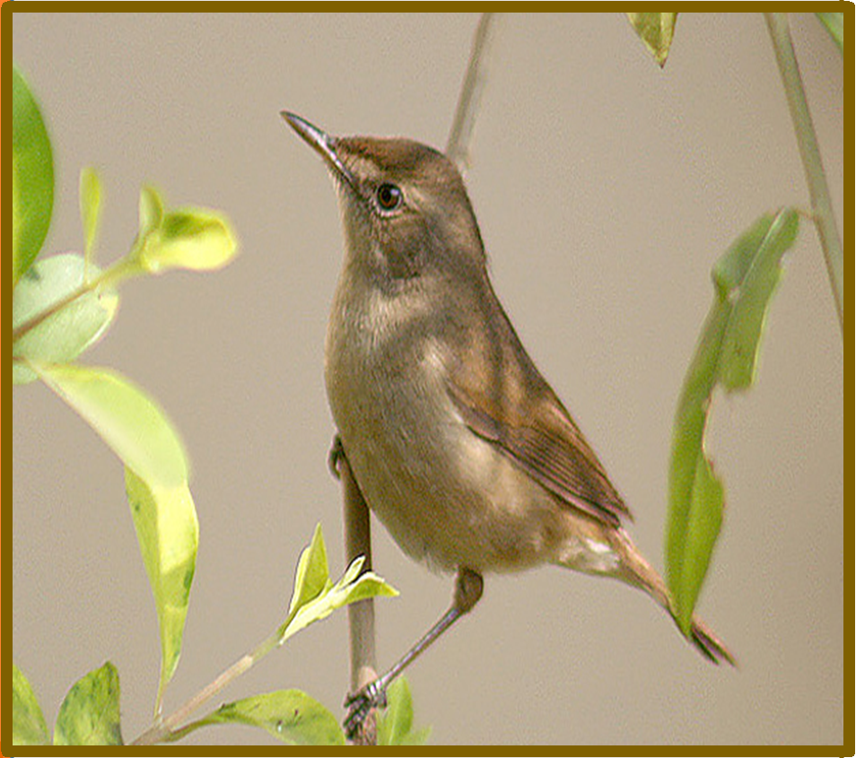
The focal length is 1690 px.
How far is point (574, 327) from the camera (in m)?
0.35
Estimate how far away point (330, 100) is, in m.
0.34
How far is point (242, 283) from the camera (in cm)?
33.9
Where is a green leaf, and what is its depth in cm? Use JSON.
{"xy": [694, 403], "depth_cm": 30.5}
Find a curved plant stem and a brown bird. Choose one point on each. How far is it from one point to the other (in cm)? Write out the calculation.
Curved plant stem: pixel (809, 156), depth ≈ 31.4 cm
Brown bird: pixel (453, 395), depth ≈ 34.2 cm
Difference across the image ≈ 7.9 cm
Depth difference = 34.2 - 31.4 = 2.8 cm
Straight-line distance = √(difference across the image² + depth difference²) = √(7.9² + 2.8²) = 8.4 cm
